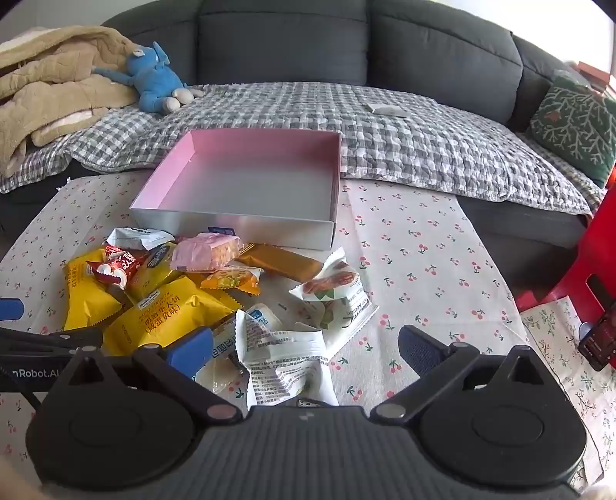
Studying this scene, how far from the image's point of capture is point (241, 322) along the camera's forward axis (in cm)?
20.6

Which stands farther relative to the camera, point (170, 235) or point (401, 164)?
point (401, 164)

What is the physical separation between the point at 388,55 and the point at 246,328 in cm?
94.2

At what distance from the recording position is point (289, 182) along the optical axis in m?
0.398

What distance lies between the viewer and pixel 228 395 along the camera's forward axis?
204 millimetres

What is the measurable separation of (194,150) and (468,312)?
1.580 ft

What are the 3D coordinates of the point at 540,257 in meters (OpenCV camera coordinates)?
(0.605, -0.011, 0.552)

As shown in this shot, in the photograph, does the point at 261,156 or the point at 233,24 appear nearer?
the point at 261,156

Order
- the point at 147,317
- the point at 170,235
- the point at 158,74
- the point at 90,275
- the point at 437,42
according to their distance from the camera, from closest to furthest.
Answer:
the point at 147,317 < the point at 90,275 < the point at 170,235 < the point at 158,74 < the point at 437,42

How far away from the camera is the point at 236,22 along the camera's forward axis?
0.679m

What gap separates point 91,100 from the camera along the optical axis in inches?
21.57

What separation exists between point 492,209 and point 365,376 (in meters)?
0.437

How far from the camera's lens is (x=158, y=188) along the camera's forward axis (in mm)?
362

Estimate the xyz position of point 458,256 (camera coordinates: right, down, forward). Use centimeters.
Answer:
(20.0, -0.6, 33.7)

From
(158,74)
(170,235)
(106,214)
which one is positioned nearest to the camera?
(170,235)

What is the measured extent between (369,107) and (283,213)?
0.360 meters

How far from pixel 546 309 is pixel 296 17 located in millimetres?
1024

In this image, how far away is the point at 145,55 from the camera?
23.88 inches

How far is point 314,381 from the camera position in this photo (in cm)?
18.9

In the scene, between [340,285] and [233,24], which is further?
[233,24]

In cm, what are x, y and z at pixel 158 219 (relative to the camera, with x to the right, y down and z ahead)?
(-17.7, -5.1, 31.1)

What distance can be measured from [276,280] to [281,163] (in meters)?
0.216

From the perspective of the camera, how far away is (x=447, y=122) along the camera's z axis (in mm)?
549
